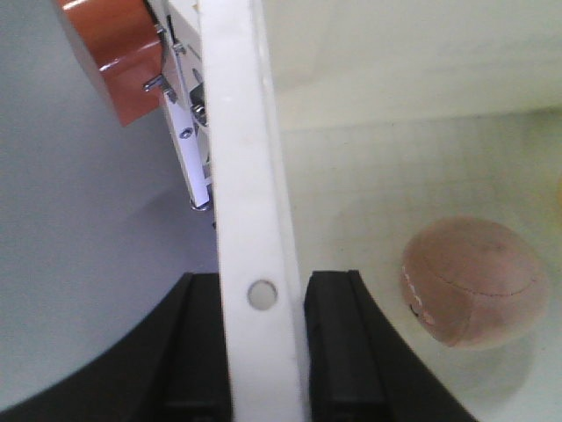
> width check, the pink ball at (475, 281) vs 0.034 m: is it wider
Yes.
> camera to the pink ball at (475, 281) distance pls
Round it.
It's roughly 26 cm from the lens.
